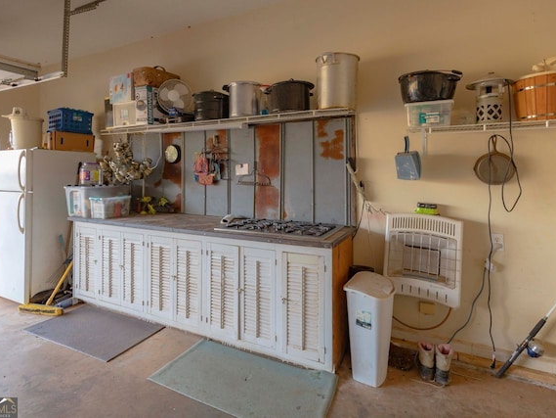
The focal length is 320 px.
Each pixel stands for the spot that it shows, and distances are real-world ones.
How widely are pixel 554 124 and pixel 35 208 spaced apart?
441 cm

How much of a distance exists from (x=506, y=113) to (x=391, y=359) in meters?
1.91

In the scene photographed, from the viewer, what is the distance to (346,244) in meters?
2.54

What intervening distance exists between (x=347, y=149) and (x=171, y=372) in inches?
84.7

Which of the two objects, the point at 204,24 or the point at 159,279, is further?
the point at 204,24

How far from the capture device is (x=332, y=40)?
109 inches

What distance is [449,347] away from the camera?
88.2 inches

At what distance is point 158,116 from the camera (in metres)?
3.19

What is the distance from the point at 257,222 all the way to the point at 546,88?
2.12 meters

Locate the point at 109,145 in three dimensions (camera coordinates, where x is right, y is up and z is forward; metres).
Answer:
(-2.14, 0.81, 4.07)

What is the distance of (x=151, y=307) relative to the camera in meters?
2.88

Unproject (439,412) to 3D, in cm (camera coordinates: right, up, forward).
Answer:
(94, -119, 192)

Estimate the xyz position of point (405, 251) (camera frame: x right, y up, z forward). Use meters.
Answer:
(0.98, -0.32, 2.53)

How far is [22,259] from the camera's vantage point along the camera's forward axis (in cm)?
321

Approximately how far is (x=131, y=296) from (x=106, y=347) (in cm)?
53

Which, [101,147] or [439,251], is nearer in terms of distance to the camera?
[439,251]

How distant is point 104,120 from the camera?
161 inches

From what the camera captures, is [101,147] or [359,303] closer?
[359,303]

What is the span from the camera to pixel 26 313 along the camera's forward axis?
3.10 metres

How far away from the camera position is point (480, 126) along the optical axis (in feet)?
7.16

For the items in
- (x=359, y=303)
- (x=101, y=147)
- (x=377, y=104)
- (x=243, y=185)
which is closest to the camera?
(x=359, y=303)

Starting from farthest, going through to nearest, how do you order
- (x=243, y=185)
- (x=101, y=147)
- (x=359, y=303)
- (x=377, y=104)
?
(x=101, y=147) > (x=243, y=185) > (x=377, y=104) > (x=359, y=303)

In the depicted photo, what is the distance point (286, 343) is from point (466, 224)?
5.16ft
